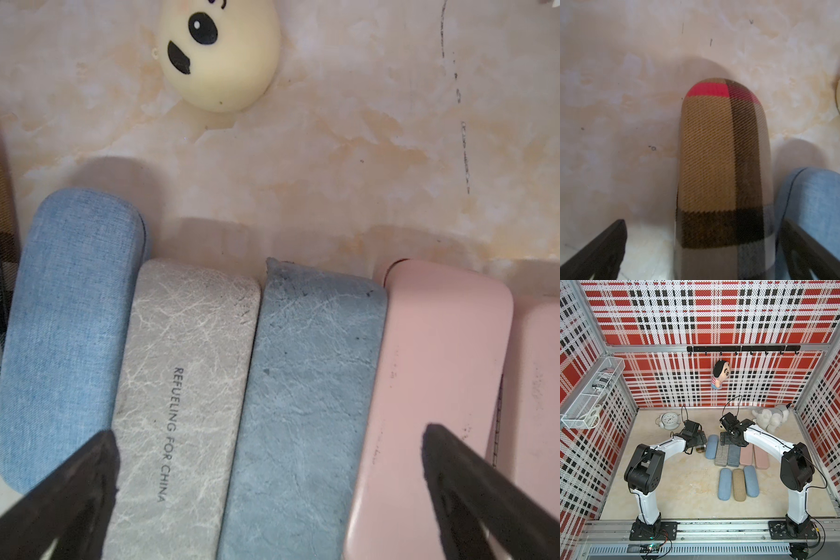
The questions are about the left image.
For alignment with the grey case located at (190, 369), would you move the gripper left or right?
Left.

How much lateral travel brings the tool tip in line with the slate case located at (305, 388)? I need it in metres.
0.020 m right.

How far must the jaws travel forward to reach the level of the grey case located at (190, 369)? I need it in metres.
0.067 m.

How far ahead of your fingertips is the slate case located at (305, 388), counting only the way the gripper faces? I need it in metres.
0.064 m.

